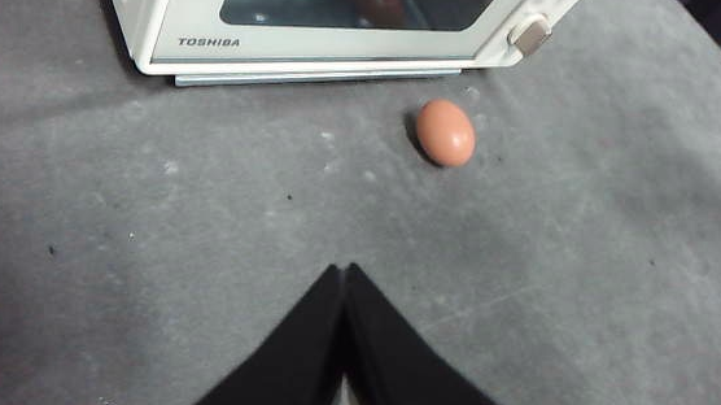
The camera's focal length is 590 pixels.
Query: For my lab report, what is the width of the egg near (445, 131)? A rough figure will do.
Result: 5cm
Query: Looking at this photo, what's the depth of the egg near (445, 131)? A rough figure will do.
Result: 47cm
